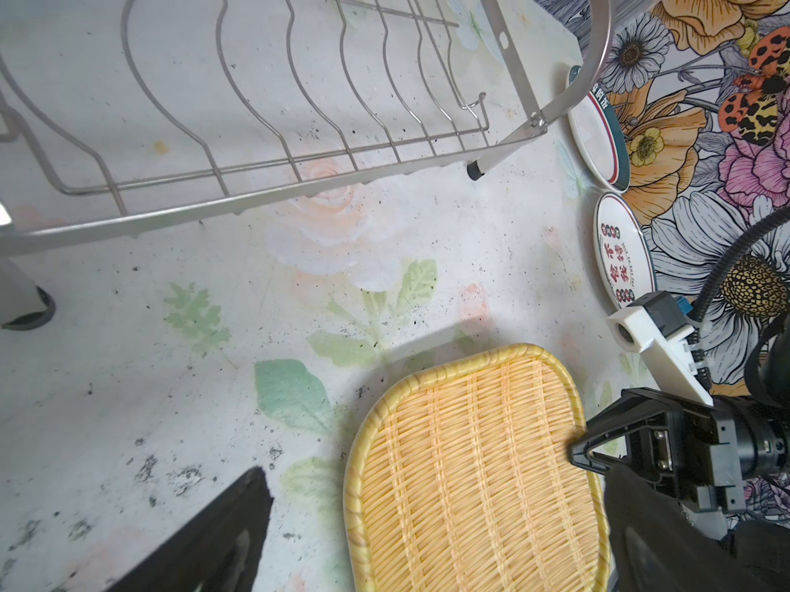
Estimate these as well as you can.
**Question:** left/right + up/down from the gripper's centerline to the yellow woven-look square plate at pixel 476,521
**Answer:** 2.5 cm right, then 15.8 cm down

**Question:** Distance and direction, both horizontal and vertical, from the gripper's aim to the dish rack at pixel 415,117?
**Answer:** 2.2 cm left, then 8.3 cm up

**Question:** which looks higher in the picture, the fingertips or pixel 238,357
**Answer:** pixel 238,357

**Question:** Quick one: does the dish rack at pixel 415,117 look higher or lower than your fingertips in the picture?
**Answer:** higher

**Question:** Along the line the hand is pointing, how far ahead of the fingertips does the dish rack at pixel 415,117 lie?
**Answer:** around 26.8 cm

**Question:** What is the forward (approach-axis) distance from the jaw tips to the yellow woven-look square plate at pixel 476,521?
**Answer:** around 8.7 cm

